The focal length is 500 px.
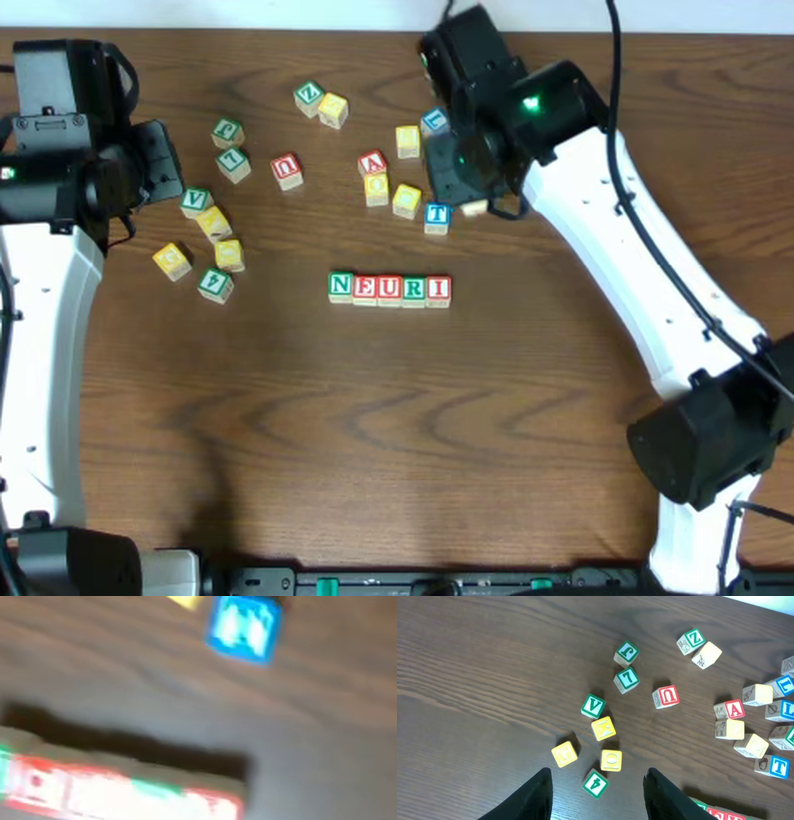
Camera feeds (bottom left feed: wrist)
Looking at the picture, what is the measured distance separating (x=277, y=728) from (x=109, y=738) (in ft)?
0.32

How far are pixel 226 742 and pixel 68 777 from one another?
8.6 centimetres

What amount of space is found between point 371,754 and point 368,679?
1.71 inches

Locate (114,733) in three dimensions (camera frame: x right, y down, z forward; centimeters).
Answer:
(-4.7, 1.4, 29.7)

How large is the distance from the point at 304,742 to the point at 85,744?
126mm

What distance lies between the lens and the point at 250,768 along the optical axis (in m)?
0.29

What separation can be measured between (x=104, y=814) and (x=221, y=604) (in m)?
0.12

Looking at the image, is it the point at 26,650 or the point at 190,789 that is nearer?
the point at 190,789

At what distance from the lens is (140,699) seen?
29.2 centimetres

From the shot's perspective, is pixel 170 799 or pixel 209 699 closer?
pixel 170 799

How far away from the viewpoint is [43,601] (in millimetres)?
293

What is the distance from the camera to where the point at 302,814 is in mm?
287

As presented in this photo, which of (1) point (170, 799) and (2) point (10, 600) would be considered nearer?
(1) point (170, 799)

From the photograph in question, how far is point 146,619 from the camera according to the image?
28.6 centimetres

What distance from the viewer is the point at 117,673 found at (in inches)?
11.51

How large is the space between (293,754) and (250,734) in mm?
27

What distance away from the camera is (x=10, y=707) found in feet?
1.00

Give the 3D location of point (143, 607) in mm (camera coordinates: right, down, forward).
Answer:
(-30, -56, 285)

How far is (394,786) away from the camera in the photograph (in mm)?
277

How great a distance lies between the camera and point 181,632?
28.4cm

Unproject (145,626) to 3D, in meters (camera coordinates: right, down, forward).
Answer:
(-0.029, -0.046, 0.286)
